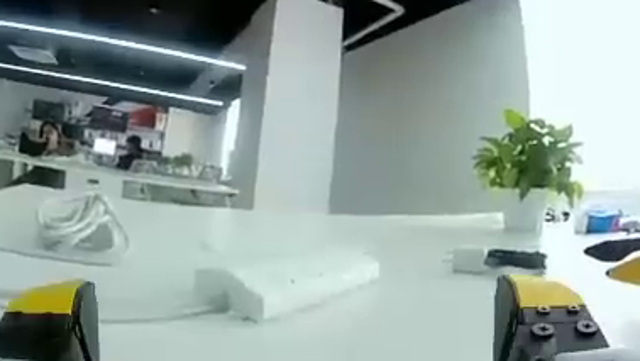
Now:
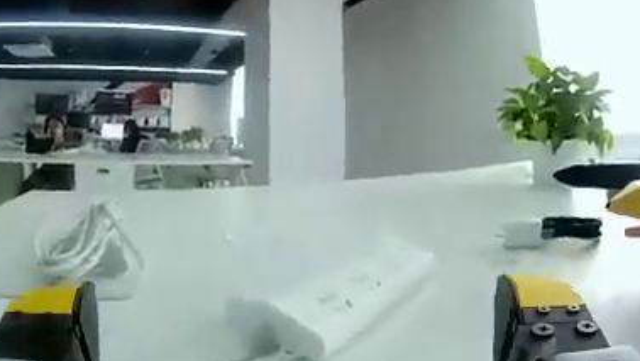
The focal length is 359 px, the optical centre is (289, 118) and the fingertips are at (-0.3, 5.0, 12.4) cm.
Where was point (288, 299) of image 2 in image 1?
[243, 271]
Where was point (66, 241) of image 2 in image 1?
[65, 214]
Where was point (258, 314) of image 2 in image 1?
[219, 282]
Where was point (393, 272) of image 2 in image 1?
[340, 268]
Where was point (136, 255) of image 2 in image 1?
[124, 236]
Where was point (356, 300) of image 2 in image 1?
[299, 281]
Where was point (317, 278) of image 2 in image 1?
[272, 263]
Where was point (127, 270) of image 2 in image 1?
[114, 246]
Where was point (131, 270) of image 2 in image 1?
[117, 247]
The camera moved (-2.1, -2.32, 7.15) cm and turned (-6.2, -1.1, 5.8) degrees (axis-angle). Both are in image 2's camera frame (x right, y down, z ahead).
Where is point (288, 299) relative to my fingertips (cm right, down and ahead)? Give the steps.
Same point in image 1: (243, 271)
Lens distortion: large, but it has little effect on this depth
With the camera's turn undone = (243, 271) rotated by (6.2, 1.1, -5.8) degrees = (265, 230)
Parallax in y = 230 − 299 = -69 px
Pixels from centre = 230 − 118 = 112 px
Depth = (focal length × move down − pixels from centre × move ahead) ÷ parallax = (359 × (-2.32) − 112 × 7.15) ÷ (-69) = (-832.88 − 800.8) ÷ (-69) = -1633.68 ÷ (-69) = 23.7 cm
Right of the camera ≈ -0.1 cm
Down from the camera ≈ 13.1 cm
Offset = (right, down, depth) − fingertips = (-0.1, 13.1, 23.7) − (-0.3, 5.0, 12.4) = (0.2, 8.1, 11.3) cm
Would closing now pinch that exact spot? no
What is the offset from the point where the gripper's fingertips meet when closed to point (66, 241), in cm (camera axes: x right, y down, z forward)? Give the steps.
Same point in image 1: (65, 214)
Lens distortion: large, but it has little effect on this depth
With the camera's turn undone = (65, 214) rotated by (6.2, 1.1, -5.8) degrees = (88, 193)
Parallax in y = 193 − 241 = -48 px
Pixels from centre = 193 − 118 = 75 px
Depth = (focal length × move down − pixels from centre × move ahead) ÷ parallax = (359 × (-2.32) − 75 × 7.15) ÷ (-48) = (-832.88 − 536.25) ÷ (-48) = -1369.13 ÷ (-48) = 28.5 cm
Right of the camera ≈ -21.6 cm
Down from the camera ≈ 11.9 cm
Offset = (right, down, depth) − fingertips = (-21.6, 11.9, 28.5) − (-0.3, 5.0, 12.4) = (-21.3, 6.9, 16.1) cm
Would closing now pinch that exact spot? no
